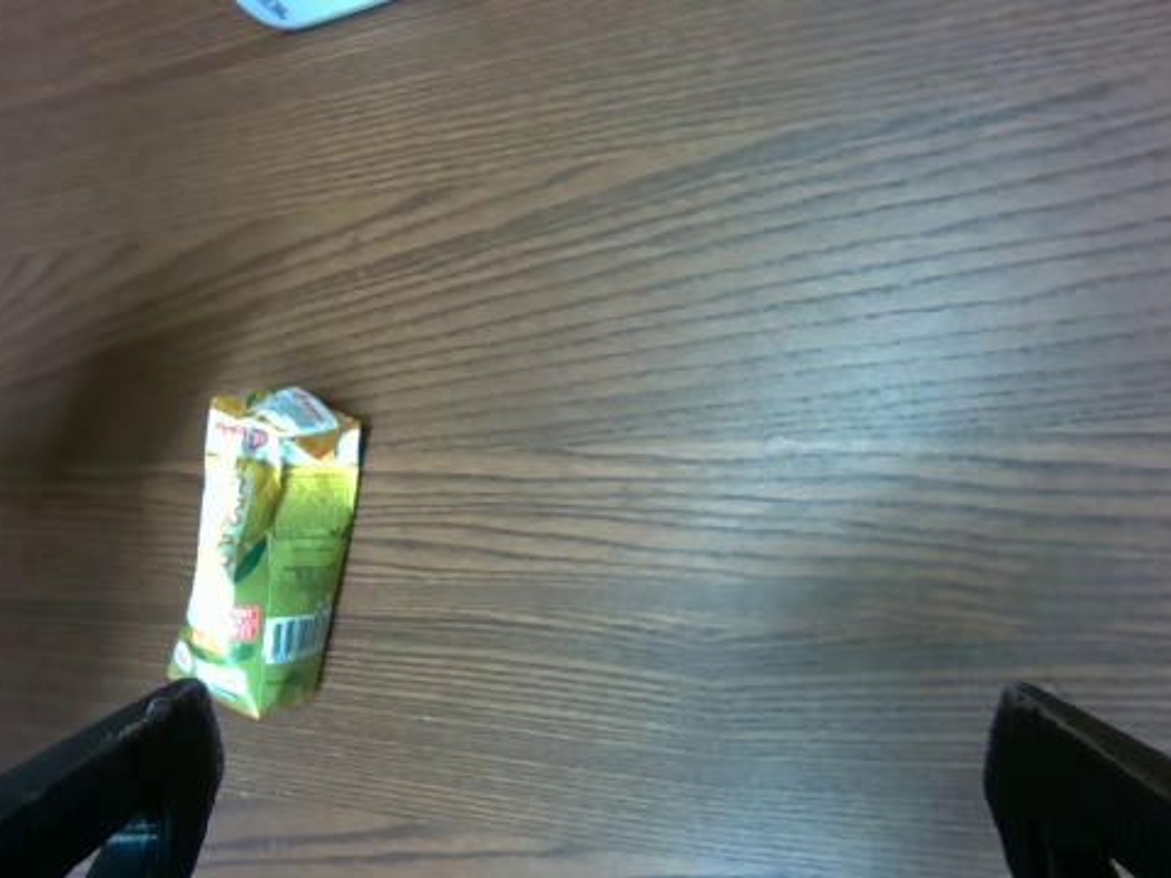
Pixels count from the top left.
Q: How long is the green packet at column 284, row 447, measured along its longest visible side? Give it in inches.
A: approx. 5 inches
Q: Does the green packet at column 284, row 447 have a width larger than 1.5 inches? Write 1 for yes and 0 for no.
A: 1
